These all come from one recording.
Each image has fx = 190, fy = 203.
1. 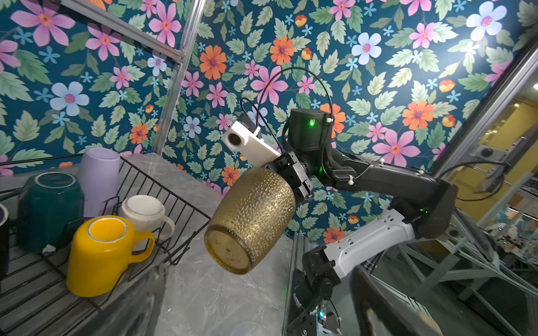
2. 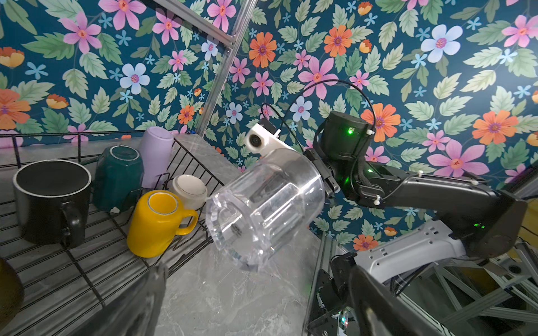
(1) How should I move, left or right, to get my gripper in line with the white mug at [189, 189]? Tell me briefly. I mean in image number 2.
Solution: Left, I think.
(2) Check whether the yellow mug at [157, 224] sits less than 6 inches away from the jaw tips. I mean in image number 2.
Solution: No.
